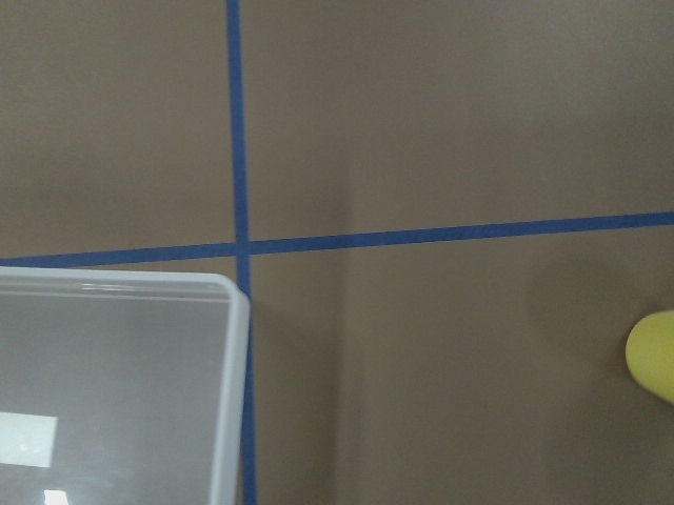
The depth of point (510, 195) is 36.9 cm.
The distance from the camera to point (653, 449) is 35.7 cm.
Seen from the camera, point (51, 245) lies at a depth of 35.4 cm.
From where the picture was taken, point (351, 28) is about 37.5 cm away.
The estimated depth of point (177, 485) from the camera is 34.2 cm.
From the lens, point (331, 38) is about 37.4 cm away.
